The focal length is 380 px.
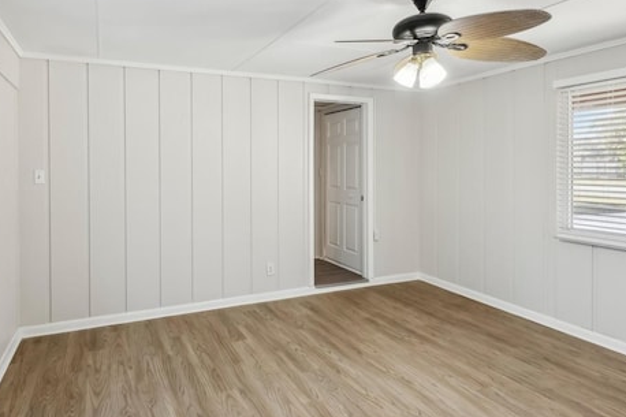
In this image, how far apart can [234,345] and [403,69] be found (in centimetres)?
234

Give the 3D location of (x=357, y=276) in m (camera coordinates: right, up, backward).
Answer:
(0.51, -0.81, -4.88)

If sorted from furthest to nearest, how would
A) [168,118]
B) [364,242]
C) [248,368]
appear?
[364,242] > [168,118] > [248,368]

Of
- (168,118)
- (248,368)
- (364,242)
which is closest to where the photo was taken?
(248,368)

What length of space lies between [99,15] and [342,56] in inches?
76.9

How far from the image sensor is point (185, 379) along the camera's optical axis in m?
2.54

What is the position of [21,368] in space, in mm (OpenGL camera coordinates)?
(-2015, -1103, -2515)

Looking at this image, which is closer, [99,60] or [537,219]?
[99,60]

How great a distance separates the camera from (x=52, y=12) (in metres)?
2.08

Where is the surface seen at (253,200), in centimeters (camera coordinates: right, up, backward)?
(-63, 9, -392)

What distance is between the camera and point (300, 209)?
4.21 metres

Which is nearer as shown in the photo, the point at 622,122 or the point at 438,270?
the point at 622,122

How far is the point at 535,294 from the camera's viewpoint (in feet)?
12.6

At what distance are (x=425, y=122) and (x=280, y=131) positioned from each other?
189 cm

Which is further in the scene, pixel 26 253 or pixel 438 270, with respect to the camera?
pixel 438 270

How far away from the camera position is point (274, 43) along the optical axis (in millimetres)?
2849

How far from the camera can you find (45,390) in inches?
90.7

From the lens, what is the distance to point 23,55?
2737mm

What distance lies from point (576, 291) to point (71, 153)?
14.4ft

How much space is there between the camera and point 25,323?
2965 millimetres

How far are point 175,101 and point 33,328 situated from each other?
89.8 inches

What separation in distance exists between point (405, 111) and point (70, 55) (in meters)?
3.65

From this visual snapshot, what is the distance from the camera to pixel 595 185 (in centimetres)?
335
